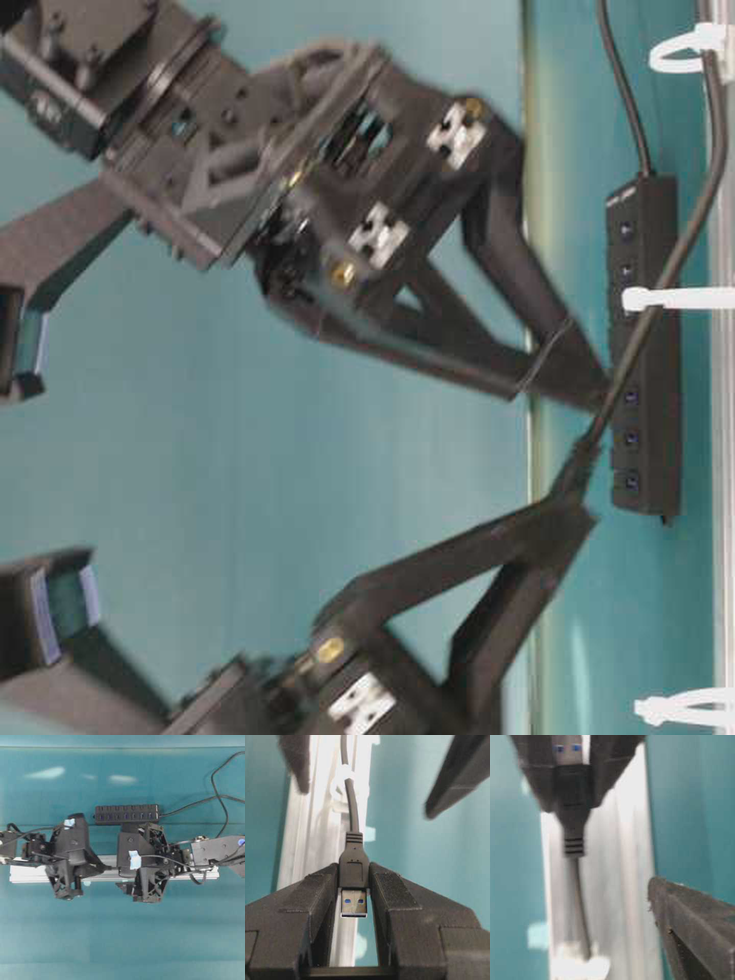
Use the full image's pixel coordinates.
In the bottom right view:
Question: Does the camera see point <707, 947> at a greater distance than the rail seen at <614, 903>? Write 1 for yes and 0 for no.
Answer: 0

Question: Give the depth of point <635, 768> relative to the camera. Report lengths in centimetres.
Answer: 28.5

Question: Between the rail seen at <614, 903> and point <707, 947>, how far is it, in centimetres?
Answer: 17.1

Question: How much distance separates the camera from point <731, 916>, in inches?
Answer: 4.2

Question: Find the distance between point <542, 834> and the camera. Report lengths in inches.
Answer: 11.2

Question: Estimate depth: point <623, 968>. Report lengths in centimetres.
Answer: 26.2

